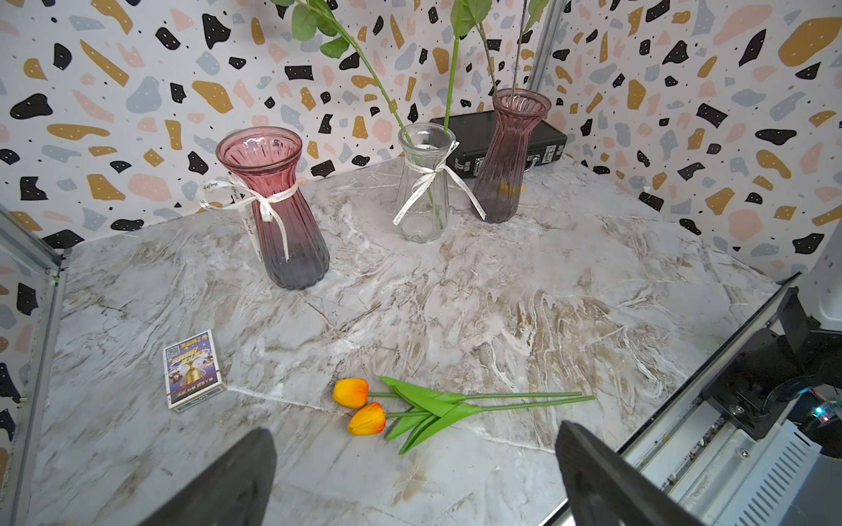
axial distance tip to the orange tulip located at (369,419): 17.5 centimetres
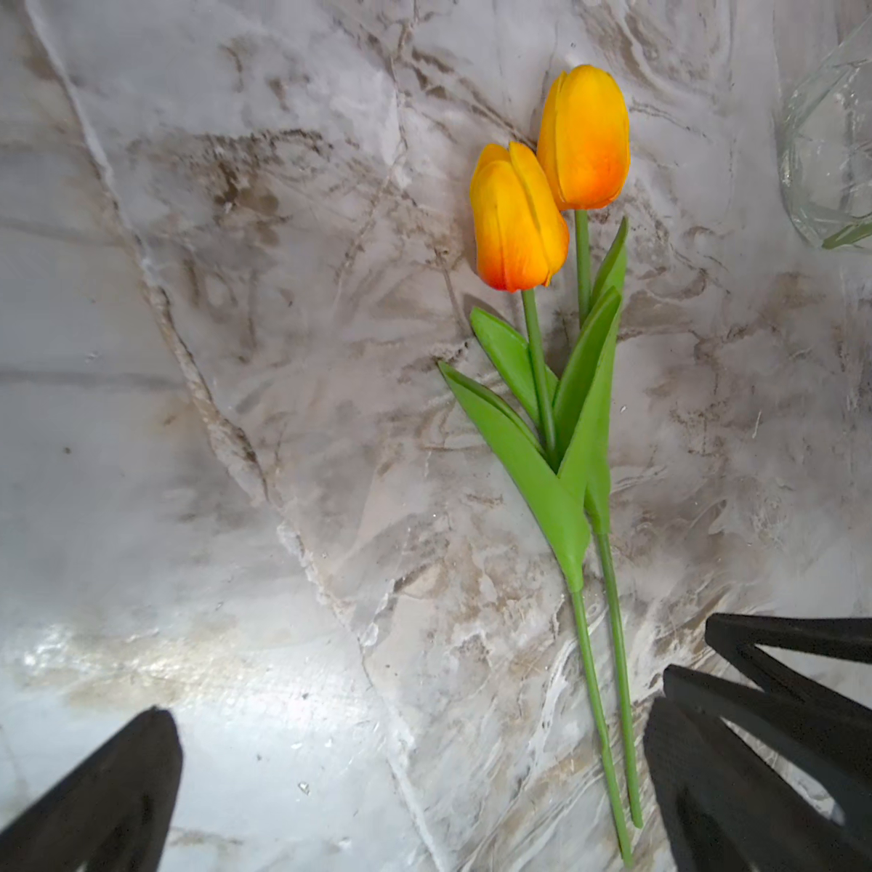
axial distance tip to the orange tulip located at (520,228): 11.8 centimetres
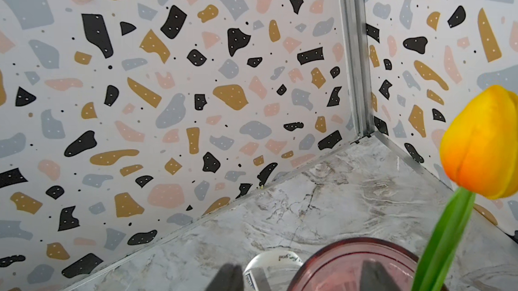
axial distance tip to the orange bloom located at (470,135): 4.1 centimetres
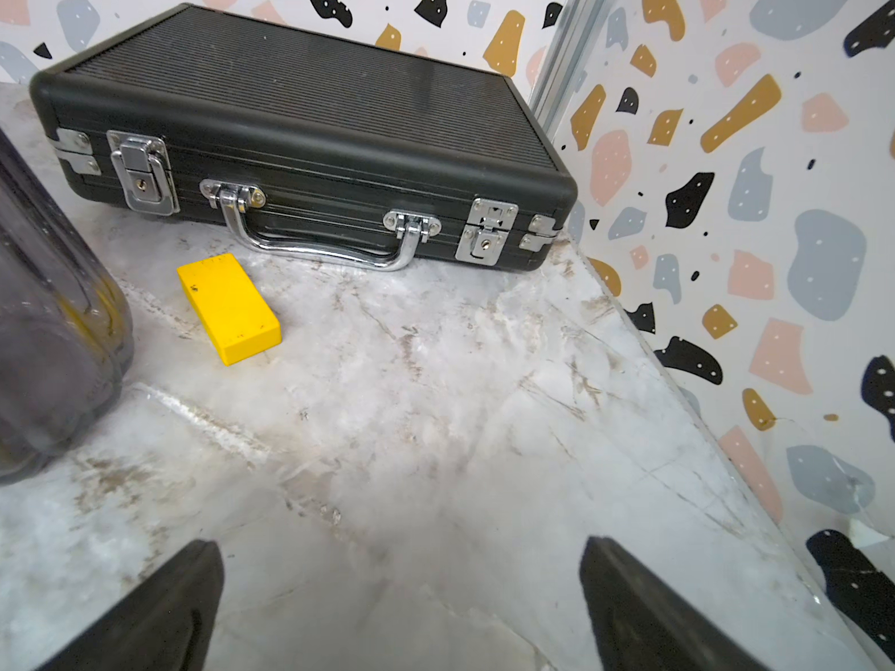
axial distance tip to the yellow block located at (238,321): 10.8 centimetres
